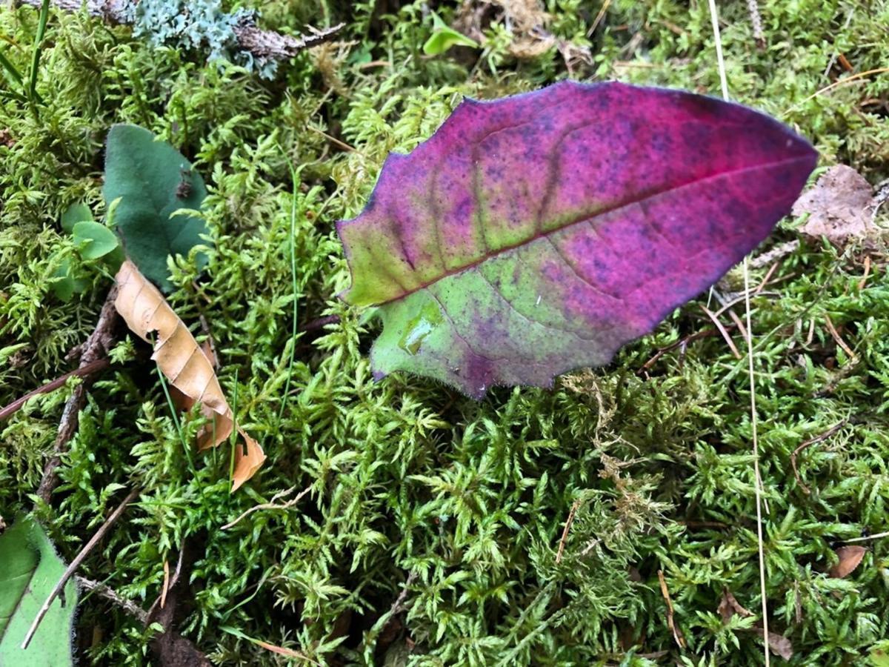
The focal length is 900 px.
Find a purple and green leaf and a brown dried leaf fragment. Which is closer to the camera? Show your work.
Purple and green leaf: at (561, 227), depth ≈ 13.6 cm
Brown dried leaf fragment: at (182, 364), depth ≈ 16.5 cm
Depths: 13.6 < 16.5
Closer: purple and green leaf
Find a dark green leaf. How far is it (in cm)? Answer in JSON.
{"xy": [152, 199], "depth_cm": 17.7}
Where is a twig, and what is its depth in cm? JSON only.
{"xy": [78, 393], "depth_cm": 16.5}
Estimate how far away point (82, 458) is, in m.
0.16
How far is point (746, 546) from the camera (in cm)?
15.8
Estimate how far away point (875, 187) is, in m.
0.19
